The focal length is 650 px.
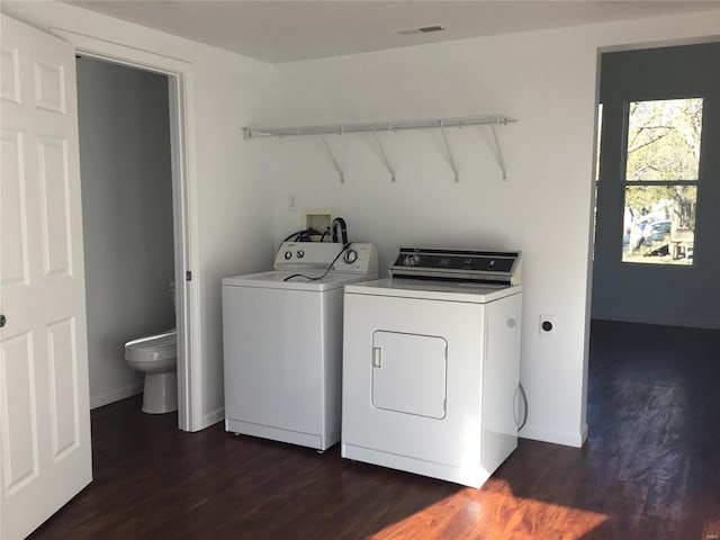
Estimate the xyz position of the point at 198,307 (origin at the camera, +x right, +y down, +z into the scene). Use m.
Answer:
(-0.90, 0.21, 3.66)

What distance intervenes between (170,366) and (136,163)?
137cm

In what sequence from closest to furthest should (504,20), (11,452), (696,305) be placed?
(11,452), (504,20), (696,305)

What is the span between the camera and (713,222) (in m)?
6.55

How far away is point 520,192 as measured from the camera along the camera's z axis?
3.48 m

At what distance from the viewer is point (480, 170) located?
357 centimetres

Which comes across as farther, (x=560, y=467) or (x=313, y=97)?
(x=313, y=97)

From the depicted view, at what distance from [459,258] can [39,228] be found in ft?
6.40

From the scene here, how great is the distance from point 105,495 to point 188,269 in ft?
4.10

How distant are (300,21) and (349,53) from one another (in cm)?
73

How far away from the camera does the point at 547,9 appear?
2.95 m

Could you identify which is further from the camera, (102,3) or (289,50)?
(289,50)

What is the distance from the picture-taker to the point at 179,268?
11.9ft

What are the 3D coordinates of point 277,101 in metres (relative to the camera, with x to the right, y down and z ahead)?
(-0.52, -1.06, 4.14)

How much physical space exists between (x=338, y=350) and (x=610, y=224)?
465 centimetres

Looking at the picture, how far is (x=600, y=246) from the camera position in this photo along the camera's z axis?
23.3ft

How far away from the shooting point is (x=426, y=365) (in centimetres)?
301

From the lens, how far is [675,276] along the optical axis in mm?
6762

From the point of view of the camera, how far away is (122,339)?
14.1 feet

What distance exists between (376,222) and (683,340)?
3.78m

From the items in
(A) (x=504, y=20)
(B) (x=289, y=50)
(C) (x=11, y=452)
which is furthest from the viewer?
(B) (x=289, y=50)

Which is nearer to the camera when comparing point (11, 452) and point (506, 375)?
point (11, 452)

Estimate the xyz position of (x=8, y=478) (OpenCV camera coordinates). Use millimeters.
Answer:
(-1295, 769, 2410)
